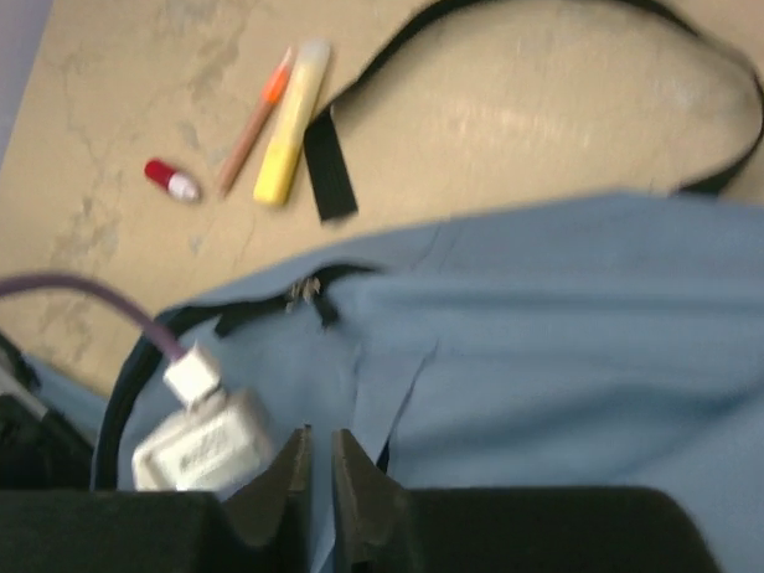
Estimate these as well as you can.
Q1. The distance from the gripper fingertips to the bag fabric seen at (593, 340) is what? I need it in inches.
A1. 4.2

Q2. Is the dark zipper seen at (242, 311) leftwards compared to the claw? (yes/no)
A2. Yes

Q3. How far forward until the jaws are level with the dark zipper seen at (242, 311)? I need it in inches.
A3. 5.3

